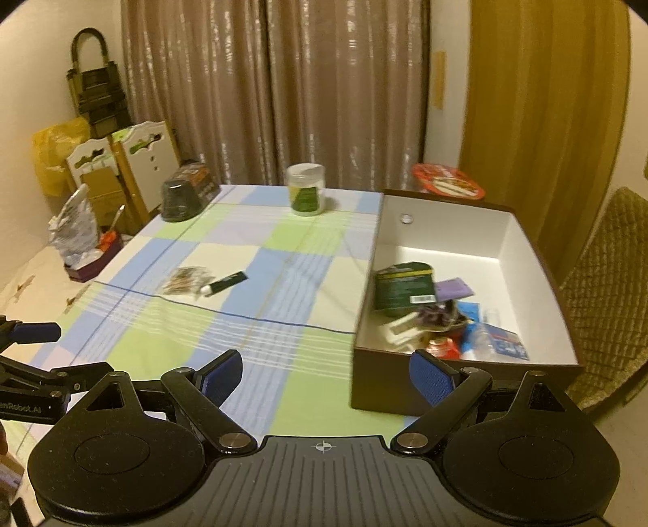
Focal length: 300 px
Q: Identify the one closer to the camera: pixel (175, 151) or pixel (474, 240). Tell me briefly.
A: That's pixel (474, 240).
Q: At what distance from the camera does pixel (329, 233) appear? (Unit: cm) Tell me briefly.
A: The depth is 61.3 cm.
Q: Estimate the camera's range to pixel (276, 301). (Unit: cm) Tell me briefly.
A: 47.1 cm or so.
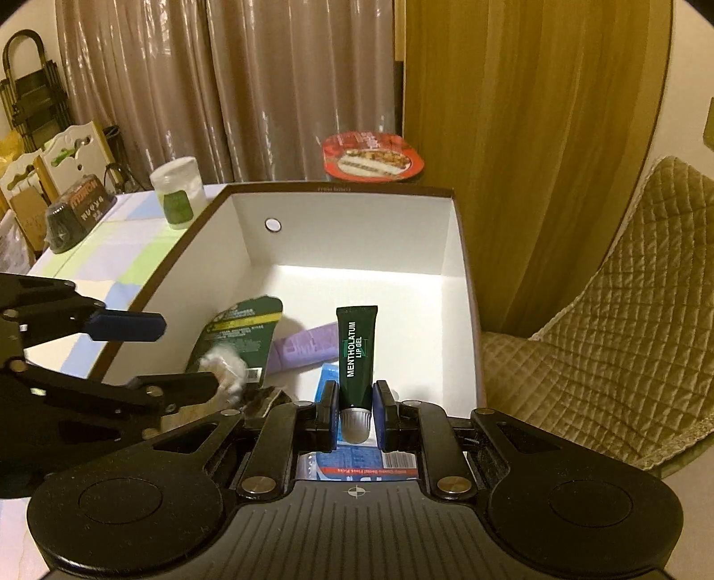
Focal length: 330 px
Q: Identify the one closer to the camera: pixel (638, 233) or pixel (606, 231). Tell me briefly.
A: That's pixel (638, 233).
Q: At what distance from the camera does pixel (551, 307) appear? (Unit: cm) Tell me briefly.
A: The depth is 76.1 cm.
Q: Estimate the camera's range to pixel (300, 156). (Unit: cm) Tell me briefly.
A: 144.2 cm or so.
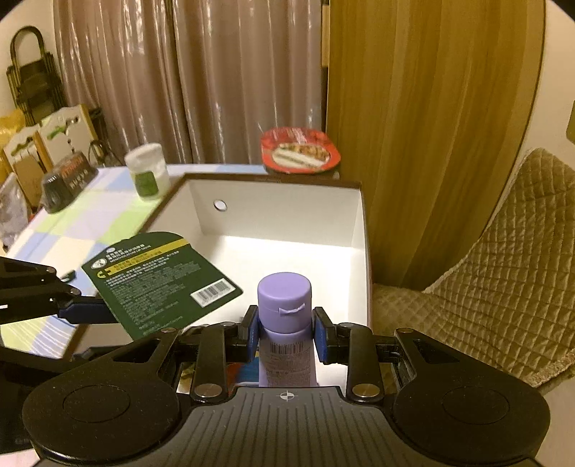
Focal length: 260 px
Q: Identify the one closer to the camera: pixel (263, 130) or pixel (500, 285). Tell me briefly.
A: That's pixel (500, 285).
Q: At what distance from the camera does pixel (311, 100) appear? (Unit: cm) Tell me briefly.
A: The depth is 120.9 cm.
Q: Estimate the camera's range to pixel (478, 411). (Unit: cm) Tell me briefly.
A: 4.2 cm or so.
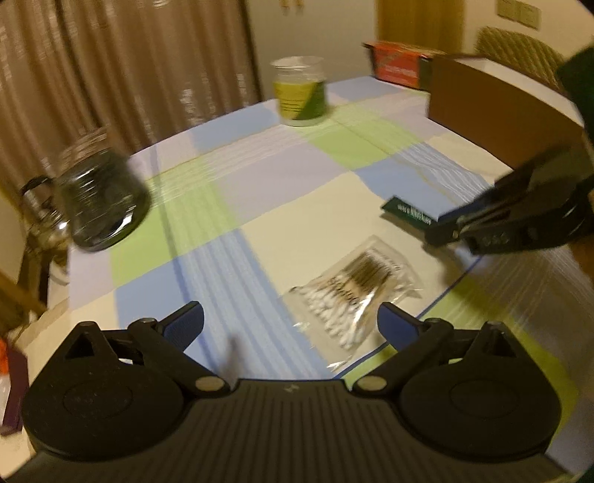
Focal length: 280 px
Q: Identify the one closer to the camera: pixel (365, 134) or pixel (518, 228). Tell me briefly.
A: That's pixel (518, 228).
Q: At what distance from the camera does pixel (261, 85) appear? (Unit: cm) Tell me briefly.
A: The depth is 126.6 cm.
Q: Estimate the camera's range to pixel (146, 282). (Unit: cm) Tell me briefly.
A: 23.8 cm or so.
